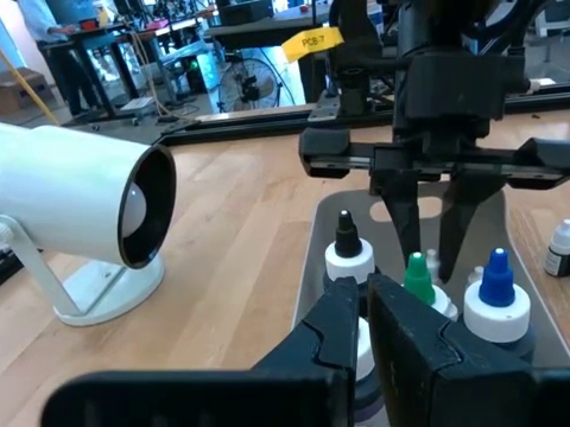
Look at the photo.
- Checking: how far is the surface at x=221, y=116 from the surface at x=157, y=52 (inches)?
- 155.1 inches.
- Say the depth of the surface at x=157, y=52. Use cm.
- 426.0 centimetres.
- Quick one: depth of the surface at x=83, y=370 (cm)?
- 31.7 centimetres.
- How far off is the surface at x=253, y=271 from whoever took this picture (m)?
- 0.380 metres.
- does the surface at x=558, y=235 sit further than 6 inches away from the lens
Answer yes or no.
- Yes.
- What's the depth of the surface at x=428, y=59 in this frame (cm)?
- 19.3 centimetres.
